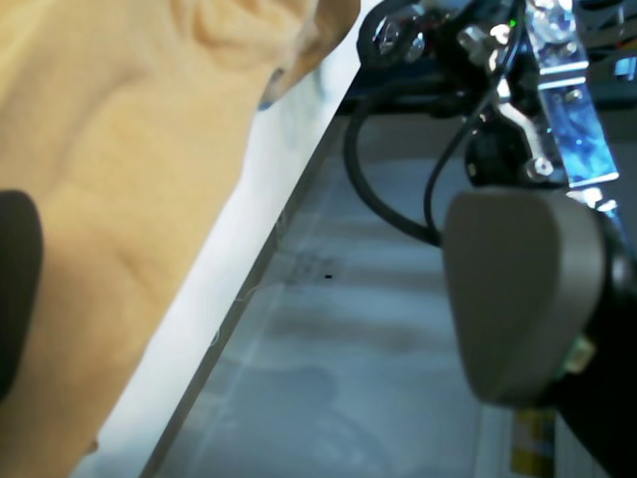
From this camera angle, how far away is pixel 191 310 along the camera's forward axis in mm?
267

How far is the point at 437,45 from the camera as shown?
12.90 inches

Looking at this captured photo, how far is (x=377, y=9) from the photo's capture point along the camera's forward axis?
326 mm

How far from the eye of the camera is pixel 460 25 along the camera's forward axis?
316 millimetres

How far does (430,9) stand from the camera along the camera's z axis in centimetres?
31.4

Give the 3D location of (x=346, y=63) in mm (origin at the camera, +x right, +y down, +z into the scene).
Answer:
(21, -140, 428)

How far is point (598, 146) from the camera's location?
0.304 m

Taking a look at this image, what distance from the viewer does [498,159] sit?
0.318 m

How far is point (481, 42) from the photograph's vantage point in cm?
31.1

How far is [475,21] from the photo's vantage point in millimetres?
314

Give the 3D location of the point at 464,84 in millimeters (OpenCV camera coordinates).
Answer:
(87, -95, 336)
